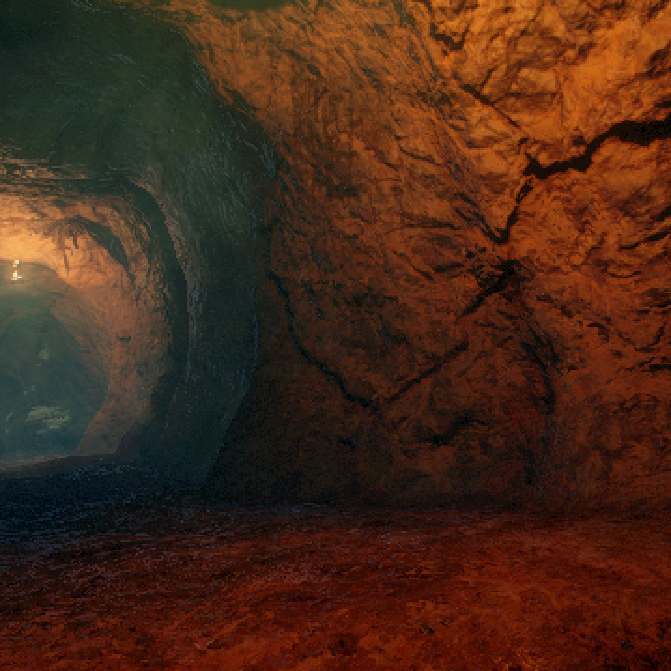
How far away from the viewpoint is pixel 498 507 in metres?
4.29

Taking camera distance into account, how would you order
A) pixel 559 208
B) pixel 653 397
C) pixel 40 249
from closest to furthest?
pixel 653 397
pixel 559 208
pixel 40 249

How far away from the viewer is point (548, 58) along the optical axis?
13.0ft

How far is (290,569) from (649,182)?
2.94m

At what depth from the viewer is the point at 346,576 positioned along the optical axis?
276 cm

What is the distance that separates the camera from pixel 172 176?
8681 mm

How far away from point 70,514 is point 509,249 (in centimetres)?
448

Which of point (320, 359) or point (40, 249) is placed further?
point (40, 249)

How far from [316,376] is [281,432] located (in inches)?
26.2

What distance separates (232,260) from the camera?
8359 mm

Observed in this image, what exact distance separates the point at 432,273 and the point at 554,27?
202cm

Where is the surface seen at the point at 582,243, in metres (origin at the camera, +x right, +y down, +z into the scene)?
(1.58, -0.58, 4.05)

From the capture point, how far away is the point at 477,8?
4.00 meters

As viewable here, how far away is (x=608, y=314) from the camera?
392cm

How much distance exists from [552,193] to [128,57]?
518cm

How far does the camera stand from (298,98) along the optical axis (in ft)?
18.5

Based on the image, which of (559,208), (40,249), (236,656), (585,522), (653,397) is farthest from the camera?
(40,249)

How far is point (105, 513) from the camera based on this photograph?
4999 millimetres

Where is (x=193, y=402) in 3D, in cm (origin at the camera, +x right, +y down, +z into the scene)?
(-215, 103, 876)

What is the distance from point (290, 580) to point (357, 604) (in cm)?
50

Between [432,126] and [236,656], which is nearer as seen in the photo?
[236,656]

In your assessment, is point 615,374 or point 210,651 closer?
point 210,651

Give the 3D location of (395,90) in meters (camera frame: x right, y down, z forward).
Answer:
(0.45, -1.94, 4.95)
